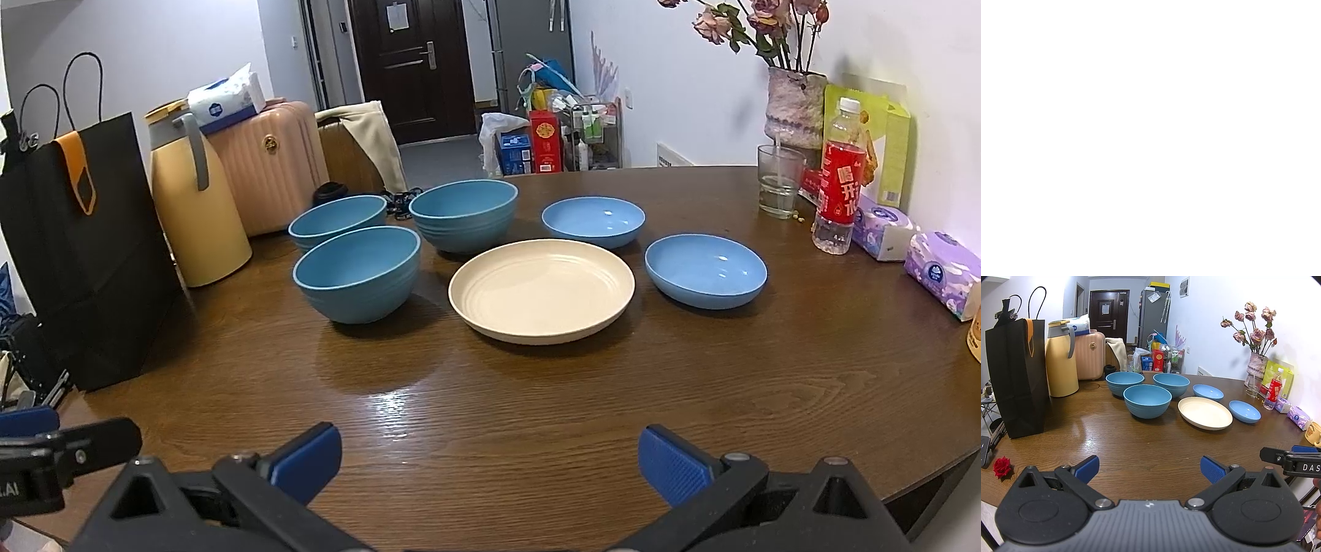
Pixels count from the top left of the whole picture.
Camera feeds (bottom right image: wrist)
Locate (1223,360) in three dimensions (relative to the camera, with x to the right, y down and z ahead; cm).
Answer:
(69.7, -54.3, 131.1)

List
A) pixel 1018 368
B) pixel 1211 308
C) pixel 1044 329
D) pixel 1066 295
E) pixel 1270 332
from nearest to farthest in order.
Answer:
1. pixel 1018 368
2. pixel 1044 329
3. pixel 1270 332
4. pixel 1211 308
5. pixel 1066 295

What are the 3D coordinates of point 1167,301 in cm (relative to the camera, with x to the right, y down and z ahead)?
(36.0, -230.9, 250.7)

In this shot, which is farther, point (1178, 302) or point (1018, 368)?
point (1178, 302)

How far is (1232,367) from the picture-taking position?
118.7cm

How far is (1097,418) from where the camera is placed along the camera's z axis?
477 mm

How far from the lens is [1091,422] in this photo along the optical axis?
0.46 metres

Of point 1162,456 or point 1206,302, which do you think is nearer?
point 1162,456

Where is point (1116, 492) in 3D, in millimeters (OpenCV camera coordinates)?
(-63, 145, 278)

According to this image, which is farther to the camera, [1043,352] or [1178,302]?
[1178,302]

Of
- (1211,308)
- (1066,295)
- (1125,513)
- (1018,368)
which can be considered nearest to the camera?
(1125,513)

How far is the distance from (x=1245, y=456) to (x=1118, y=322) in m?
4.85

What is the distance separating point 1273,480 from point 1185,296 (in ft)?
8.67

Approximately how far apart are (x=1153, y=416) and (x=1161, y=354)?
1802 mm

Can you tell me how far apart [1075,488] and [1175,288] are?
3.24 metres

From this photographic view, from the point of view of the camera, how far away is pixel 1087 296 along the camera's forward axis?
3.23 m

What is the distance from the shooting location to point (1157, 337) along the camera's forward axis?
8.508 feet

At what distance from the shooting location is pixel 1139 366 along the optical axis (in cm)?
233.7

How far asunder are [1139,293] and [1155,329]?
2.00 m

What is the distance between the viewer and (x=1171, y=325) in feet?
8.54

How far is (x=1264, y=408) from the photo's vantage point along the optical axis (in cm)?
64.7

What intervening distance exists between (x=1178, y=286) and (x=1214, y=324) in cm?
147.5

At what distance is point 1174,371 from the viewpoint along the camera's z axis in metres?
2.37
